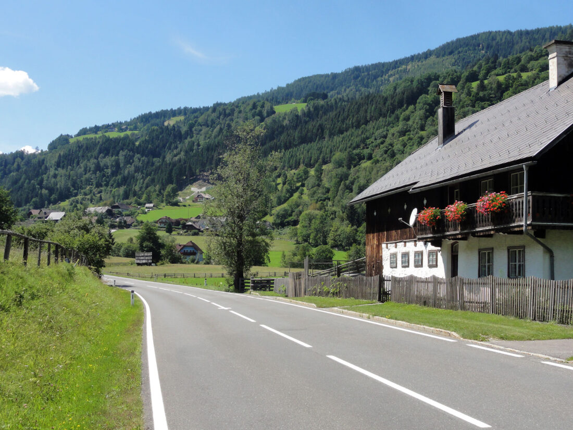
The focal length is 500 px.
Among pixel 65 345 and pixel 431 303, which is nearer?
pixel 65 345

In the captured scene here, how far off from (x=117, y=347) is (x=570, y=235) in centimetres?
1642

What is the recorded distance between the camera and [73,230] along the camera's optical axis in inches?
1984

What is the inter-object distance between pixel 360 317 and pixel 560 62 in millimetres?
15846

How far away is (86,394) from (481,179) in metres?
19.5

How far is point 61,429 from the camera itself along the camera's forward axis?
518cm

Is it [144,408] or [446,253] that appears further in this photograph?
[446,253]

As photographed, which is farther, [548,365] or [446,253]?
[446,253]

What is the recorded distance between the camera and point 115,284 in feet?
183

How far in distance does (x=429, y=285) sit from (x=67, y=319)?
13.6 meters

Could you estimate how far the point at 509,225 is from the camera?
18.7 meters

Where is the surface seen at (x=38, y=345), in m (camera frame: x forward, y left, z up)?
(8.87, 4.41, -2.33)

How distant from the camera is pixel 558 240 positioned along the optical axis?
1864 cm

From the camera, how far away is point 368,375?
25.5 ft

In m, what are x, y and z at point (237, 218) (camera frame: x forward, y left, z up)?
(44.34, 4.34, -0.32)

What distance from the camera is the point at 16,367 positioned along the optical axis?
749 cm

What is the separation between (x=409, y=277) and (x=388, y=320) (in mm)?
6301

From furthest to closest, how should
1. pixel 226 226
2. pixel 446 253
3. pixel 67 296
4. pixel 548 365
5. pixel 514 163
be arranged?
pixel 226 226
pixel 446 253
pixel 514 163
pixel 67 296
pixel 548 365

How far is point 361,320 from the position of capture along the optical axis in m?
15.8

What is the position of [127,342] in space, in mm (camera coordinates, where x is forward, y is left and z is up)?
(11812, 3778, -3018)

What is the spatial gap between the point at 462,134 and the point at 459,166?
5458 mm

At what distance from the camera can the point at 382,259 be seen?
1230 inches

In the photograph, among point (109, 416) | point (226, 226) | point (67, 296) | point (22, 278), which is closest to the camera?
point (109, 416)
